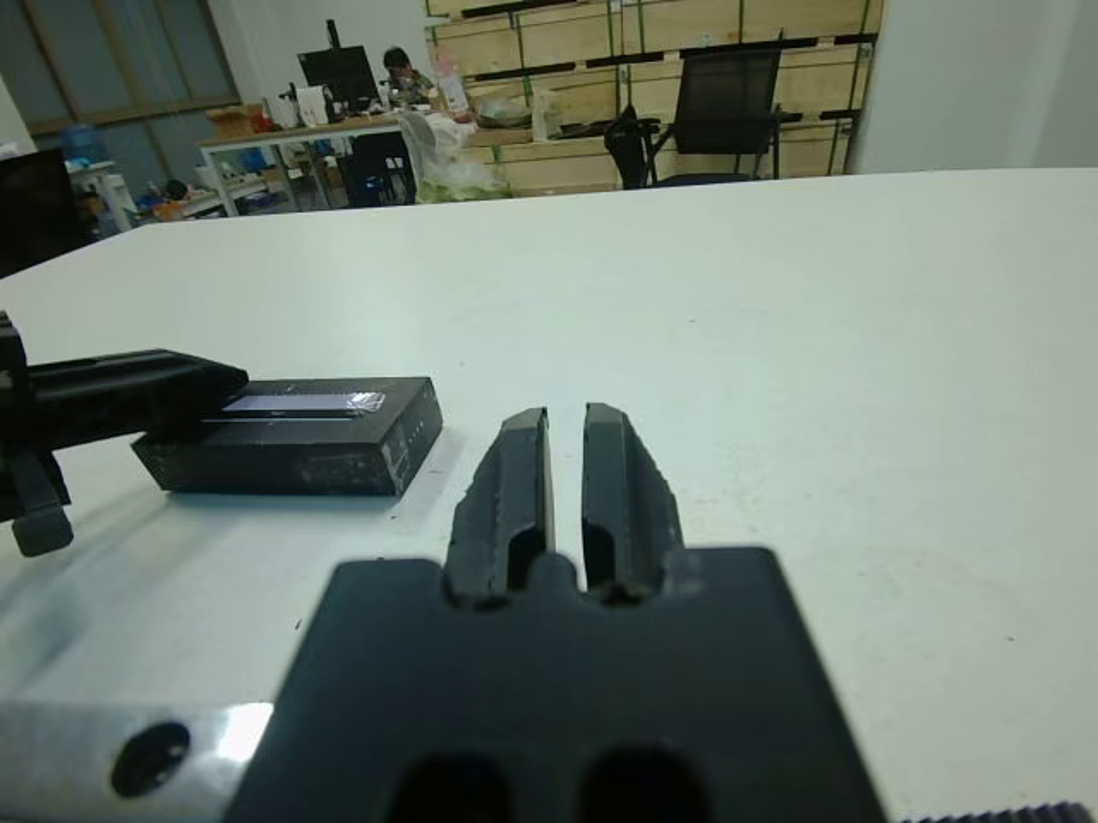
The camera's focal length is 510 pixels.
### how long the black box near (355, 436) in real life
Approx. 4.9 inches

### How far is the black box near (355, 436) from me, looking through this camera?
Approx. 8.1 inches

